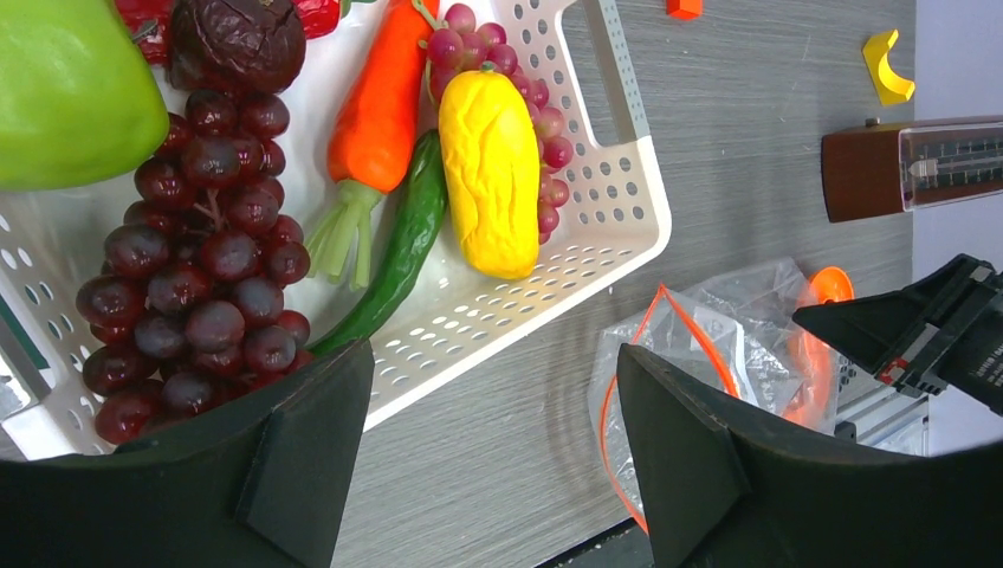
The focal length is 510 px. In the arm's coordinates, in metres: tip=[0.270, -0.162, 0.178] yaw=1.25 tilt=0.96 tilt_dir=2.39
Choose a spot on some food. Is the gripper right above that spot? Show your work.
Food: at (85, 113)
Spot straight below the gripper: (358, 313)
Offset right in the image: about -0.102 m
Offset up in the image: about 0.070 m
Image right, in the arm's axes = (cos(yaw), sin(yaw)) = (cos(1.25), sin(1.25)) = (0.315, 0.949)
Image up, in the arm's axes = (-sin(yaw), cos(yaw)) = (-0.949, 0.315)
Move = offset right * image right + offset up * image up = -0.102 * (0.315, 0.949) + 0.070 * (-0.949, 0.315) = (-0.099, -0.075) m
Goal = tip + move = (0.270, -0.162) + (-0.099, -0.075) = (0.171, -0.237) m
Length of the move = sqrt((-0.099)^2 + (-0.075)^2) = 0.124 m
Lined up (within 0.02 m)? 0.124 >= 0.02, so no
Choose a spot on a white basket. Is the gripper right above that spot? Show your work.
White basket: at (468, 314)
Spot straight below the gripper: (358, 313)
Offset right in the image: about 0.059 m
Offset up in the image: about -0.002 m
Image right, in the arm's axes = (cos(yaw), sin(yaw)) = (cos(1.25), sin(1.25)) = (0.315, 0.949)
Image up, in the arm's axes = (-sin(yaw), cos(yaw)) = (-0.949, 0.315)
Move = offset right * image right + offset up * image up = 0.059 * (0.315, 0.949) + (-0.002) * (-0.949, 0.315) = (0.020, 0.055) m
Goal = tip + move = (0.270, -0.162) + (0.020, 0.055) = (0.290, -0.107) m
Length of the move = sqrt(0.020^2 + 0.055^2) = 0.059 m
Lined up (within 0.02 m)? 0.059 >= 0.02, so no
